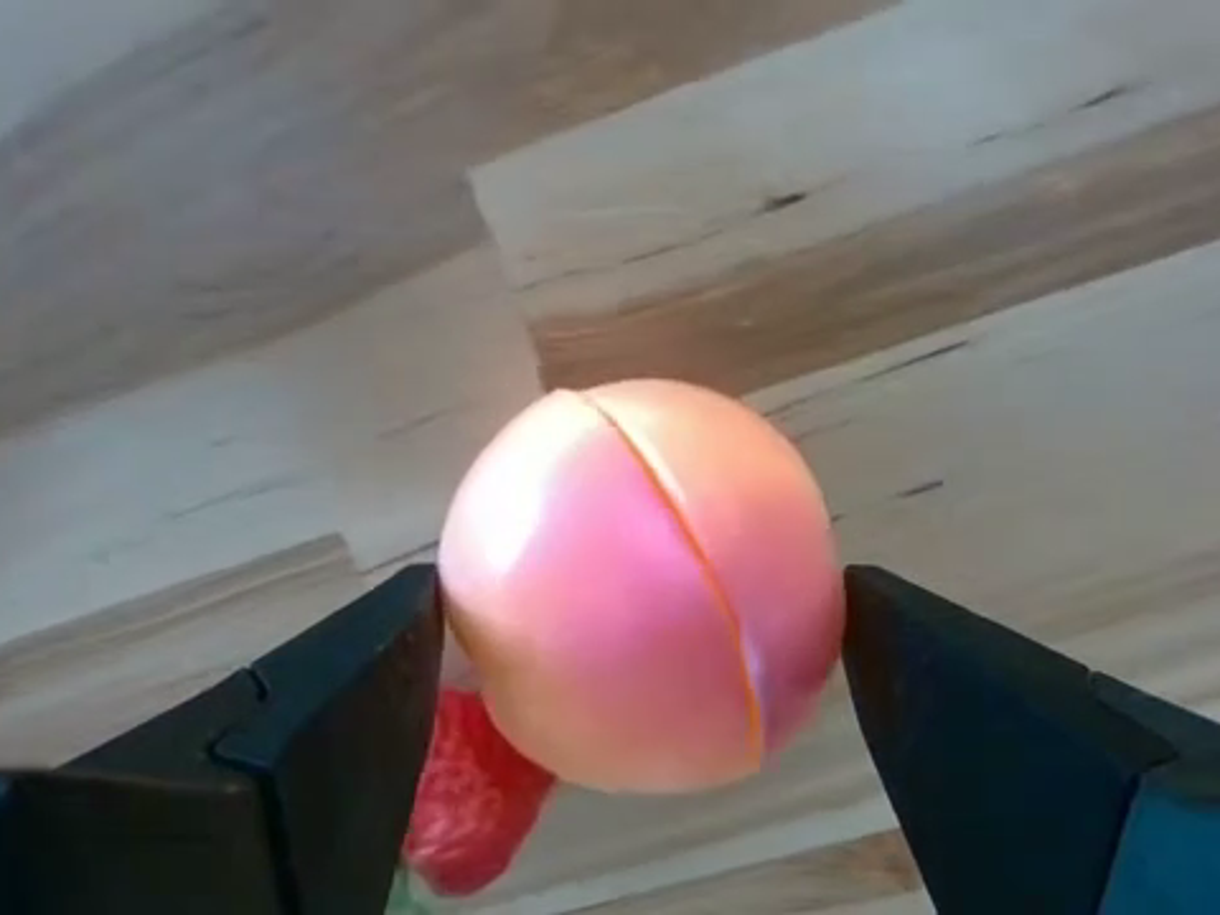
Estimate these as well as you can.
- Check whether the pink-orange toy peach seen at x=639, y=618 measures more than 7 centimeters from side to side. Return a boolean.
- False
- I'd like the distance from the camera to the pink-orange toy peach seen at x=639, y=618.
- Roughly 92 millimeters.
